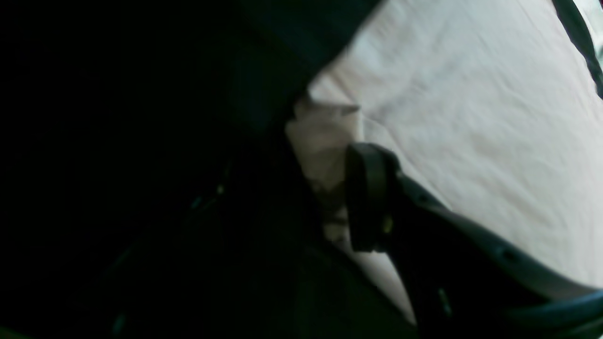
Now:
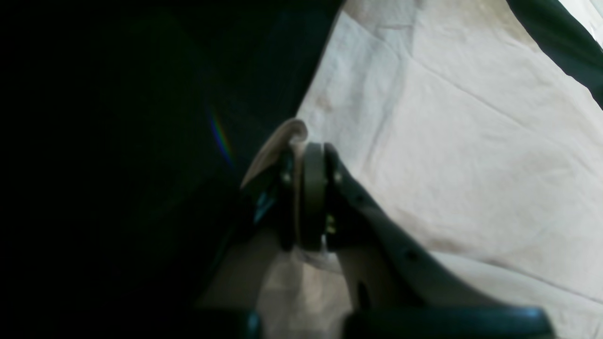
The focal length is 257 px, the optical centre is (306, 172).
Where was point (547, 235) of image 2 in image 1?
[570, 111]
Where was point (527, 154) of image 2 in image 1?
[564, 54]
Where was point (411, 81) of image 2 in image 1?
out of view
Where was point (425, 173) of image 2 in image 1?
[507, 17]
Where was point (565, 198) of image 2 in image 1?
[582, 98]
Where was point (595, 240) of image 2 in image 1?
[596, 139]
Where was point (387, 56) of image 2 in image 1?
out of view
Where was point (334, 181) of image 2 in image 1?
on the gripper
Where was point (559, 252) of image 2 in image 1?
[576, 127]
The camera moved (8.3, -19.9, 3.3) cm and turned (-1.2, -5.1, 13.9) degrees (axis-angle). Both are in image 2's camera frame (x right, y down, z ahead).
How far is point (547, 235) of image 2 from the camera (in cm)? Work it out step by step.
Match in image 1: (570, 111)
Lens distortion: too large to triangulate
Depth ≈ 21.7 cm
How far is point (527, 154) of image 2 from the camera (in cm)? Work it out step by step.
Match in image 1: (564, 54)
Lens distortion: too large to triangulate
Depth ≈ 23.0 cm
